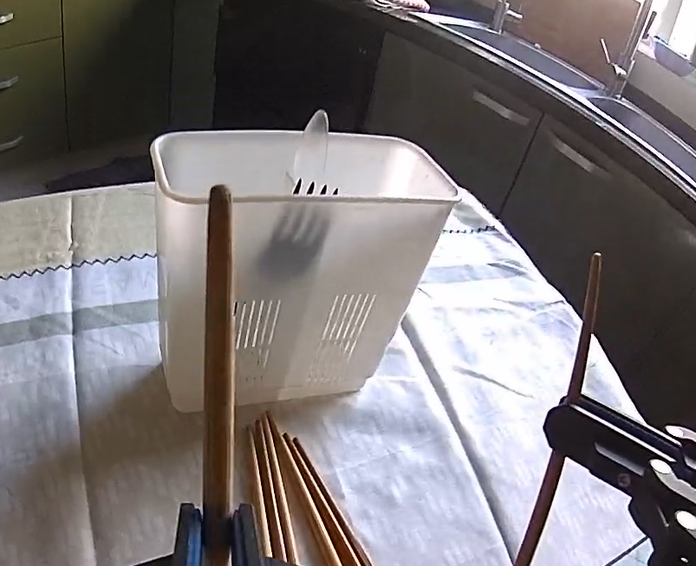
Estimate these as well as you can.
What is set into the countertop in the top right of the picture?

It is a kitchen sink.

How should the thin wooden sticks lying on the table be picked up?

Grip them gently around the middle so that they don't snap or roll away.

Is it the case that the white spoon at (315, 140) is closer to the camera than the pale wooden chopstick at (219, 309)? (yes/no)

No.

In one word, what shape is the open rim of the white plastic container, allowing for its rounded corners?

Rectangular

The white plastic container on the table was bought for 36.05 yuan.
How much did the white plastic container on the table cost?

The white plastic container cost 36.05 yuan.

